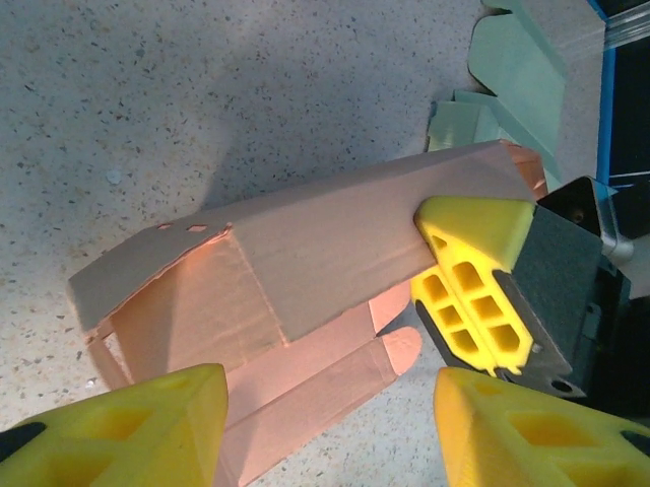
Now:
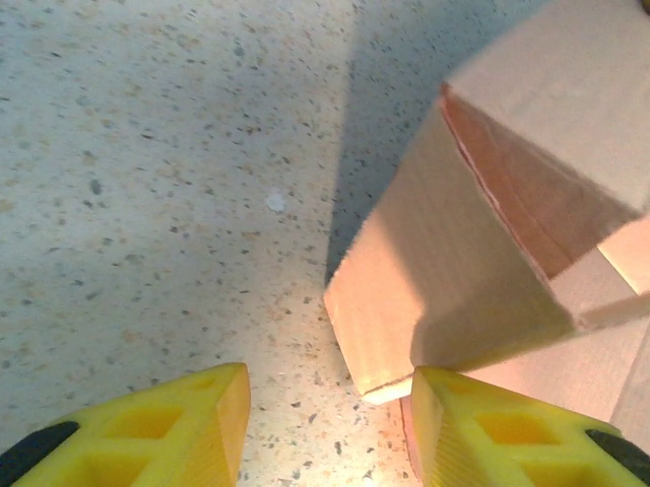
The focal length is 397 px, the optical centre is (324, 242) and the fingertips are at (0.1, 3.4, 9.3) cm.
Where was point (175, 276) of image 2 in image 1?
[5, 198]
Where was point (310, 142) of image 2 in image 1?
[164, 144]
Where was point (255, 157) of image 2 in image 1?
[113, 138]
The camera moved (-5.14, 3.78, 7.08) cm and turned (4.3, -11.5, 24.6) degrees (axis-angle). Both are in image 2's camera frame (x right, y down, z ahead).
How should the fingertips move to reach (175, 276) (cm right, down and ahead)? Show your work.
Match in image 1: (5, 198)
Lens distortion: small
Corrected for the turn = (5, 198) rotated by (-4.3, 11.5, -24.6) degrees = (131, 336)
Shift in y = 336 - 276 = 60 px
Pixels from centre = 336 - 242 = 94 px
Depth = (focal length * move down - pixels from centre * move ahead) / shift = (397 * 3.78 - 94 * 7.08) / 60 = (1500.66 - 665.52) / 60 = 835.14 / 60 = 13.9 cm
Right of the camera = (x - centre x) * depth / focal length = (175 - 324) * 13.9 / 397 = -5.2 cm
Down from the camera = (y - centre y) * depth / focal length = (276 - 242) * 13.9 / 397 = 1.2 cm
Offset = (right, down, depth) - fingertips = (-5.2, 1.2, 13.9) - (0.1, 3.4, 9.3) = (-5.3, -2.2, 4.6) cm
Would closing now pinch that exact spot? no
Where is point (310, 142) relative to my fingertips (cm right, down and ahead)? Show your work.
Match in image 1: (164, 144)
Lens distortion: small
Corrected for the turn = (164, 144) rotated by (-4.3, 11.5, -24.6) degrees = (232, 233)
Shift in y = 233 - 142 = 91 px
Pixels from centre = 233 - 242 = -9 px
Depth = (focal length * move down - pixels from centre * move ahead) / shift = (397 * 3.78 - (-9) * 7.08) / 91 = (1500.66 - (-63.72)) / 91 = 1564.38 / 91 = 17.2 cm
Right of the camera = (x - centre x) * depth / focal length = (310 - 324) * 17.2 / 397 = -0.6 cm
Down from the camera = (y - centre y) * depth / focal length = (142 - 242) * 17.2 / 397 = -4.3 cm
Offset = (right, down, depth) - fingertips = (-0.6, -4.3, 17.2) - (0.1, 3.4, 9.3) = (-0.7, -7.7, 7.9) cm
Would closing now pinch that exact spot? no
